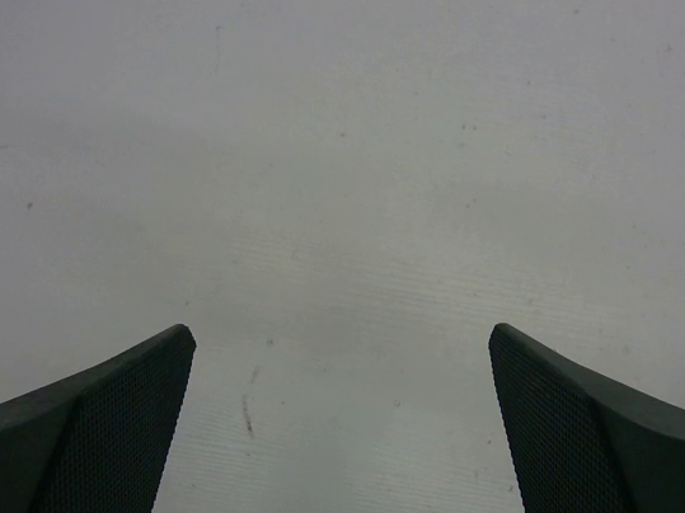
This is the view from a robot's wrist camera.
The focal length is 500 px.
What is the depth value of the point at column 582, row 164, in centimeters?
Around 35.0 cm
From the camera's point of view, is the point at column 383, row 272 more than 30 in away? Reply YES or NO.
NO
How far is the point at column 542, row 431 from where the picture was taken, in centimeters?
Around 10.6 cm
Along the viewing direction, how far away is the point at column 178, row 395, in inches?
Around 5.4 in
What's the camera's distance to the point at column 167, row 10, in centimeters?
Around 38.0 cm
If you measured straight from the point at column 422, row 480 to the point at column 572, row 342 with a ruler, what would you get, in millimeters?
Around 136 mm
